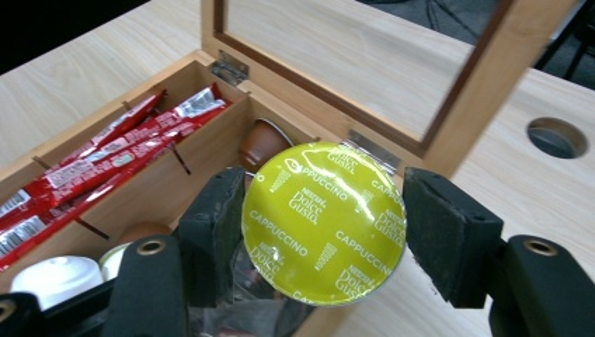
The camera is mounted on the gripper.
[request] What's the actual width across the lid @ (323, 212)?
[reply] approx. 1.8 inches
[request] The hinge @ (228, 68): how wide?
[reply] approx. 0.7 inches
[request] How far is it from the lid @ (323, 212) over to the hinge @ (228, 68)?
[reply] approx. 7.9 inches
